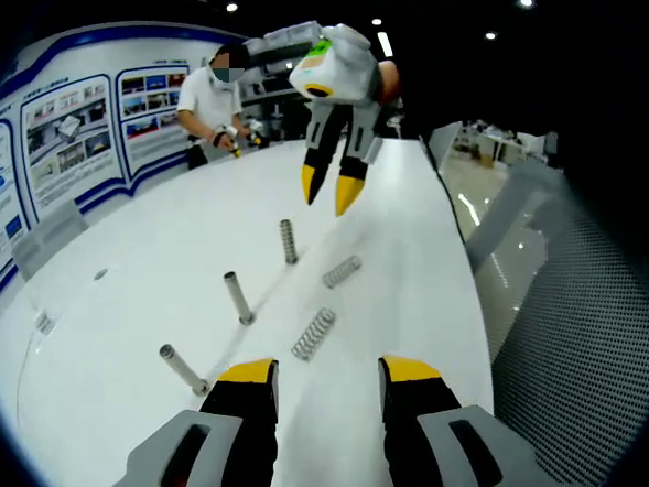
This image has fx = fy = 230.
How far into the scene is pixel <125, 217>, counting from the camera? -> 568 mm
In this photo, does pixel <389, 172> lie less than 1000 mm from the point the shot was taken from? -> Yes
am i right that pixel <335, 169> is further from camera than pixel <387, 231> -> Yes
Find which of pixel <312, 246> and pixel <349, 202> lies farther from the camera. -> Pixel <312, 246>
